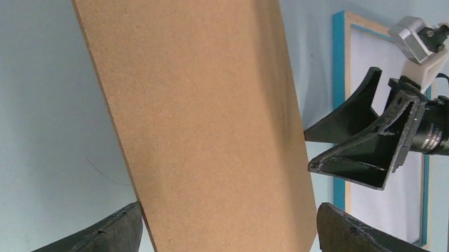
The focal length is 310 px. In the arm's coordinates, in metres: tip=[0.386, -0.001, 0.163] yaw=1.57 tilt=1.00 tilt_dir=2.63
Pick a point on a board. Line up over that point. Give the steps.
Board: at (190, 55)
Spot straight below the gripper: (192, 201)
Offset right in the image ≈ 0.009 m
Offset up in the image ≈ 0.090 m
Image right, in the arm's axes = (cos(yaw), sin(yaw)) = (cos(1.57), sin(1.57)) = (0.001, 1.000)
Image up, in the arm's axes = (-sin(yaw), cos(yaw)) = (-1.000, 0.001)
Move = offset right × image right + offset up × image up = 0.009 × (0.001, 1.000) + 0.090 × (-1.000, 0.001) = (-0.090, 0.009) m
Target = tip + move = (0.386, -0.001) + (-0.090, 0.009) = (0.296, 0.008) m
Length of the move = √((-0.090)² + 0.009²) = 0.090 m
Already lined up (within 0.02 m)? 0.090 ≥ 0.02, so no
